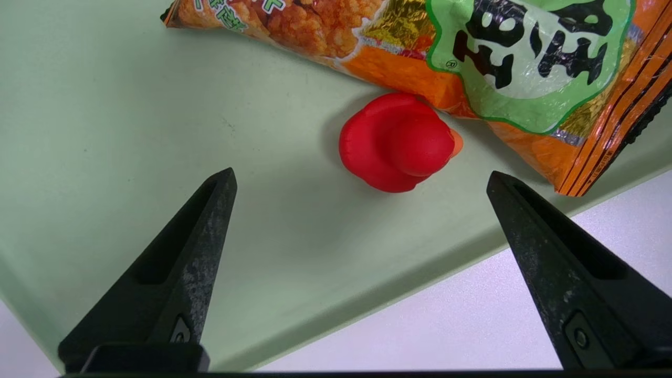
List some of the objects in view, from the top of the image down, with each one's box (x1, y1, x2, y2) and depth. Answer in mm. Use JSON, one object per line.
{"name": "light green tray", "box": [0, 0, 672, 370], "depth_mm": 177}
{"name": "orange snack bag", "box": [162, 0, 672, 196], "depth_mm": 117}
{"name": "red rubber duck", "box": [339, 93, 463, 193], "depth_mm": 142}

